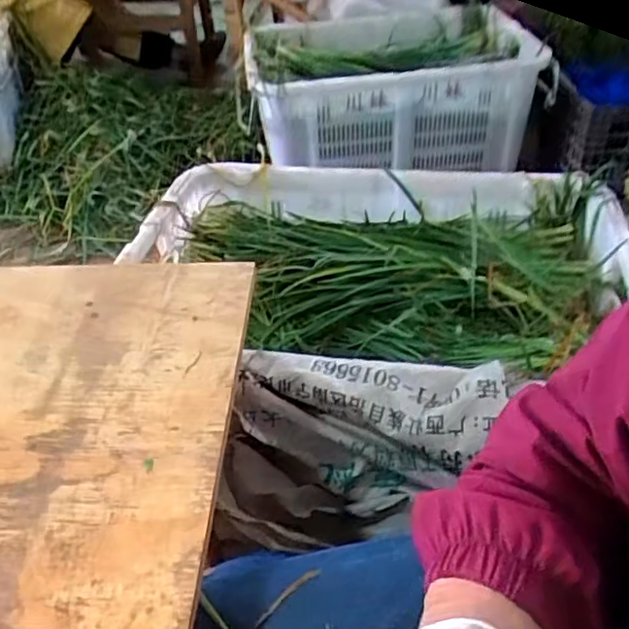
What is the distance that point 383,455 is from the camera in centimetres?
69.5

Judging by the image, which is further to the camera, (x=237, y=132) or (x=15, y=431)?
(x=237, y=132)

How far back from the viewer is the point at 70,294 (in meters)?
0.550

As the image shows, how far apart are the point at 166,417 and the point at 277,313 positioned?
1.526 feet

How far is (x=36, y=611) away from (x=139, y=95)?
63.72 inches

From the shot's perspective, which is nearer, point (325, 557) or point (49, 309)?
point (325, 557)

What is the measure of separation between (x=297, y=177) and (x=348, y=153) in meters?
0.389

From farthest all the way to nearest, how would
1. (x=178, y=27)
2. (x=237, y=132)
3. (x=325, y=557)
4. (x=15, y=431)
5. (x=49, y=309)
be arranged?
(x=178, y=27) → (x=237, y=132) → (x=49, y=309) → (x=325, y=557) → (x=15, y=431)

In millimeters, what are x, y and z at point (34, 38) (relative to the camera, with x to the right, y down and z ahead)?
(-724, -714, 1614)

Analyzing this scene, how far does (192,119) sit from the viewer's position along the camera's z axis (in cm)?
159.0

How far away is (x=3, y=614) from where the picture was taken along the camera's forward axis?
0.337 meters

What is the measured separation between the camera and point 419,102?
125.9 centimetres

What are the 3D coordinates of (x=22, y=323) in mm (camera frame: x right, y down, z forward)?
(-243, 8, 522)

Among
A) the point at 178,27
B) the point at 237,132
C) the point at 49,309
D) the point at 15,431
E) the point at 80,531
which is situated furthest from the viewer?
the point at 178,27

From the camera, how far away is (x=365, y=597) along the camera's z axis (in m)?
0.420

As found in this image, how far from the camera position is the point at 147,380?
1.534 feet

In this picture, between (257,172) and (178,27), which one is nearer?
(257,172)

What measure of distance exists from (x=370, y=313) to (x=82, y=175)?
101.7 centimetres

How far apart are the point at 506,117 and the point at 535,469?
117.2 centimetres

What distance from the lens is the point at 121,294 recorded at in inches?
21.44

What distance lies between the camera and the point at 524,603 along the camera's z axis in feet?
0.871

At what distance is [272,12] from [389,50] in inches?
12.93

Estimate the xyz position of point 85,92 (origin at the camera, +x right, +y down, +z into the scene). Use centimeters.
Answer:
(-59.6, -57.9, 162.8)
